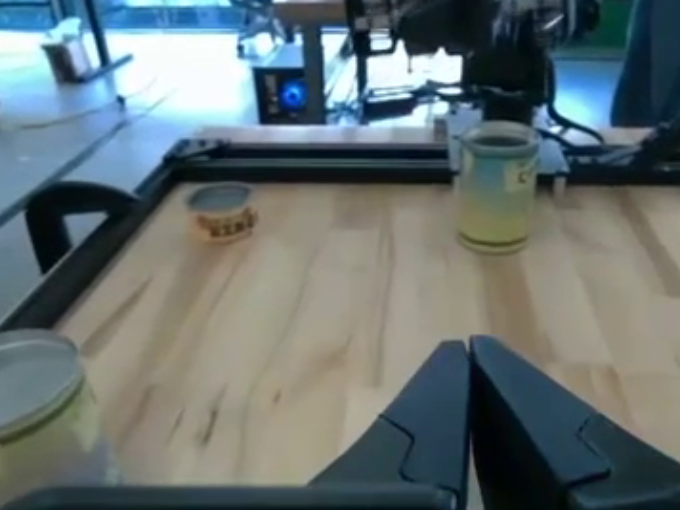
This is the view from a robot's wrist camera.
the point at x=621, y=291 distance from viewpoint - 0.472m.
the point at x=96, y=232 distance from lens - 0.576m.
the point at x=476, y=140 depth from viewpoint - 0.521m.
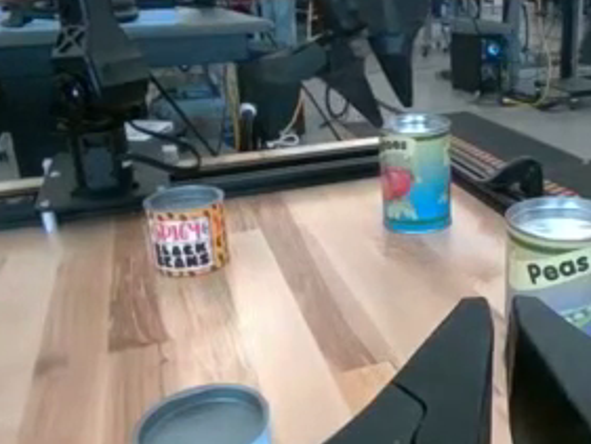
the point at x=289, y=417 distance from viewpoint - 0.402m.
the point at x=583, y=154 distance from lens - 3.430m.
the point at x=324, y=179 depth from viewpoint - 0.801m.
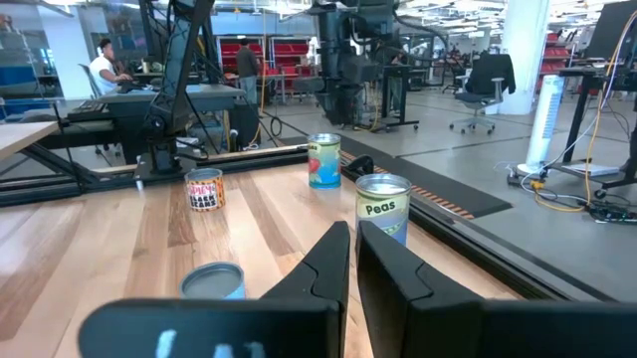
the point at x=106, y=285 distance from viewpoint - 0.379m.
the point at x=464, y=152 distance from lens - 3.671m.
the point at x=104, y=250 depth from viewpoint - 0.453m.
